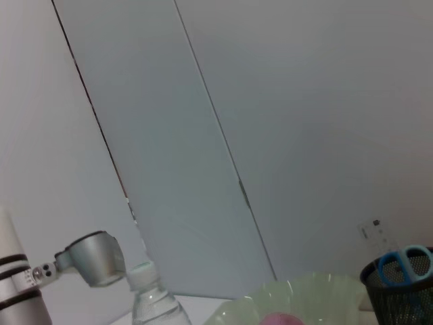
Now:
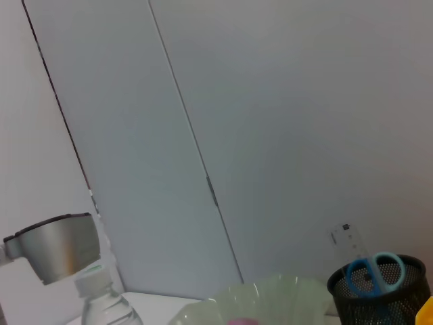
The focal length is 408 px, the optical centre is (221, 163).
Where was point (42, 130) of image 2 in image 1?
[81, 141]
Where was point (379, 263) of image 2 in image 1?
[409, 255]
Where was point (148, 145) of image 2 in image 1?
[181, 152]
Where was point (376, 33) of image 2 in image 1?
[398, 39]
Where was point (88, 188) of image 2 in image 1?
[125, 196]
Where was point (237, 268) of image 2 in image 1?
[270, 267]
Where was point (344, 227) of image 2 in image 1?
[375, 223]
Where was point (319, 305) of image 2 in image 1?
[353, 299]
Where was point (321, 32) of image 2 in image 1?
[345, 40]
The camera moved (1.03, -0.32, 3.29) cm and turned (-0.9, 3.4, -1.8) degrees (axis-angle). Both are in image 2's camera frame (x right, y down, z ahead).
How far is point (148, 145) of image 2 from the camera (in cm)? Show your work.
Same point in image 1: (181, 152)
Lens distortion: small
Without the rotation = (181, 152) rotated by (0.9, -3.4, 1.8) degrees = (157, 144)
Shift in x = 157 − 148 = 9 px, too small to triangulate
Estimated depth ≈ 70.8 cm
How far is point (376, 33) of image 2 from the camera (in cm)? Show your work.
Same point in image 1: (398, 39)
Lens distortion: small
Without the rotation = (398, 39) rotated by (0.9, -3.4, 1.8) degrees = (374, 40)
Shift in y = 40 − 33 = 7 px, too small to triangulate
Estimated depth ≈ 38.9 cm
